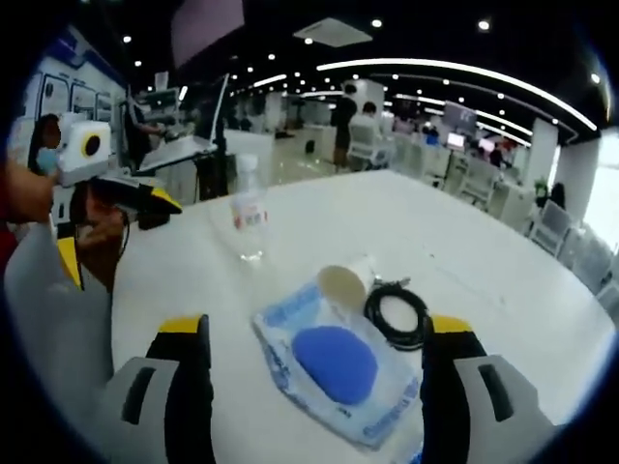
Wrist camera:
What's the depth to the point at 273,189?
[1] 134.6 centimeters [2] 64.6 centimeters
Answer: [2] 64.6 centimeters
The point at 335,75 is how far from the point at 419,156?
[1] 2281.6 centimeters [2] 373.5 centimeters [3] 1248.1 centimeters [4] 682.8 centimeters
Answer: [2] 373.5 centimeters
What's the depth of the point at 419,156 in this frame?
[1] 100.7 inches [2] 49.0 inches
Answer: [1] 100.7 inches
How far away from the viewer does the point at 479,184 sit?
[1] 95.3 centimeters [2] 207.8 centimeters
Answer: [2] 207.8 centimeters
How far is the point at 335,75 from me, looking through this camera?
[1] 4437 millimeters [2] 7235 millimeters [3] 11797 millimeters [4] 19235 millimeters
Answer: [1] 4437 millimeters
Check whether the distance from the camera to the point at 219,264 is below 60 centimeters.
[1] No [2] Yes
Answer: [2] Yes
